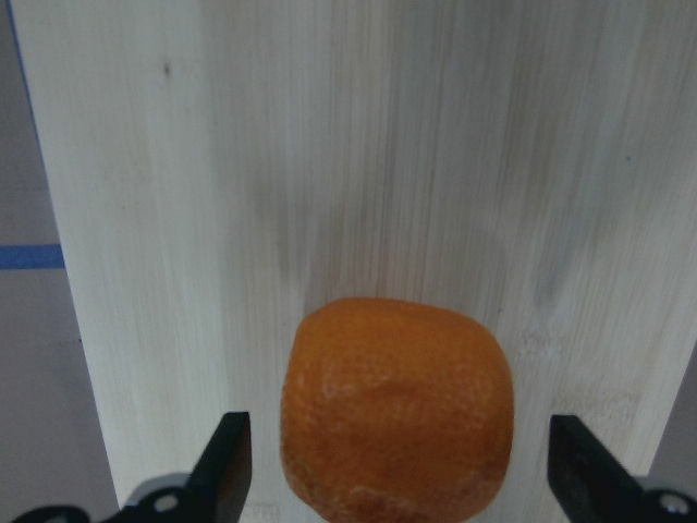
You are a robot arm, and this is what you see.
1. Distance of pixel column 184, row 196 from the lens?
Estimated at 16.4cm.
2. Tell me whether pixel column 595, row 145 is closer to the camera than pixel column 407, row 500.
No.
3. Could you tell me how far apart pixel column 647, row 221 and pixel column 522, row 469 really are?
Roughly 11.7cm.
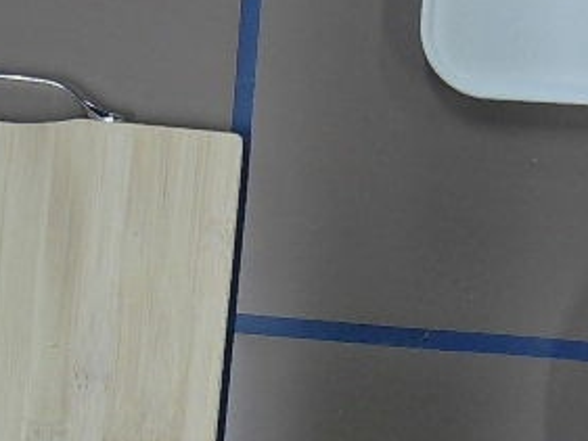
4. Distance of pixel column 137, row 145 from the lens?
Estimated at 46.8cm.
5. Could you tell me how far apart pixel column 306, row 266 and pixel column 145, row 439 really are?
Roughly 11.7cm.
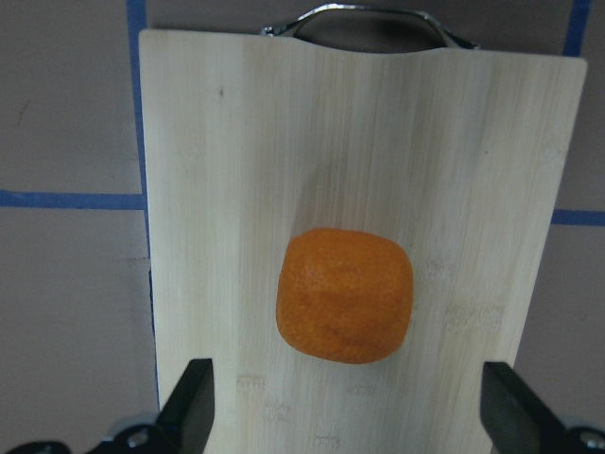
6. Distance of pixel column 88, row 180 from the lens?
Estimated at 25.5cm.
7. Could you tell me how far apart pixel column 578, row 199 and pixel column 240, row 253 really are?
Roughly 20.5cm.
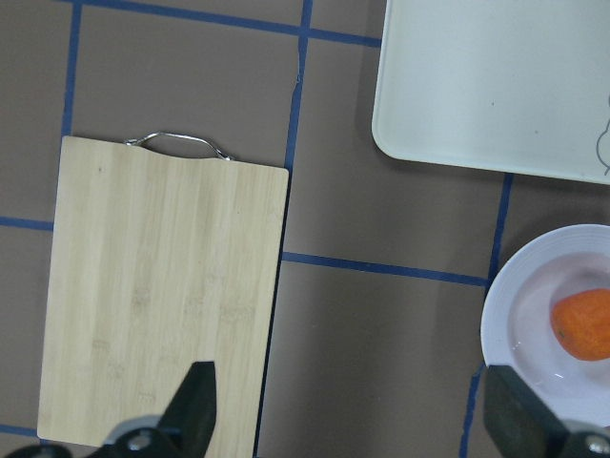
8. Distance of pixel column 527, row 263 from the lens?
Estimated at 46.0cm.
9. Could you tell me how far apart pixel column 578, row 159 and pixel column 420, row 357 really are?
Roughly 27.6cm.
